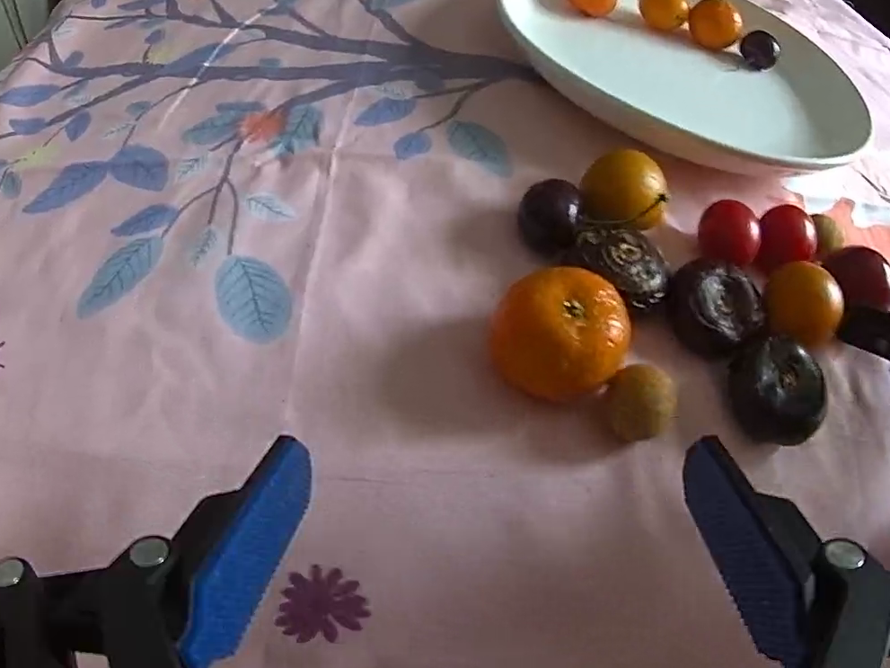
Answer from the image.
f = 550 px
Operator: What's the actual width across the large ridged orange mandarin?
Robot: 4.5 cm
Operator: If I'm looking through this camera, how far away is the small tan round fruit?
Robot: 16.6 cm
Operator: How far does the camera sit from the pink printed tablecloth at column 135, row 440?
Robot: 15.1 cm
